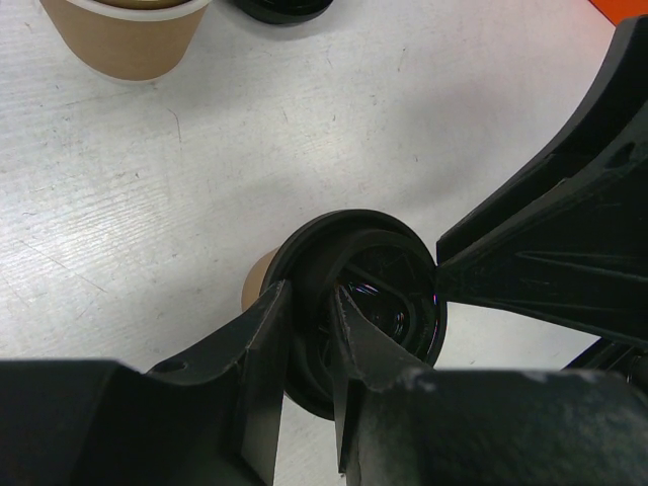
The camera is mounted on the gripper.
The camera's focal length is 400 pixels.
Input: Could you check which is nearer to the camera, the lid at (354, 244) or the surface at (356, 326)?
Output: the surface at (356, 326)
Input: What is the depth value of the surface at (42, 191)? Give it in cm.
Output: approx. 20.5 cm
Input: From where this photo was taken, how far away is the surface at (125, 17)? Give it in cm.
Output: approx. 14.0 cm
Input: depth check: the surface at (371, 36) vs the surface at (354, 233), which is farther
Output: the surface at (371, 36)
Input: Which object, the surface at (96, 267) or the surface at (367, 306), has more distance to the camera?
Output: the surface at (96, 267)
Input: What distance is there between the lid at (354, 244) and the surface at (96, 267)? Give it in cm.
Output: approx. 15.0 cm
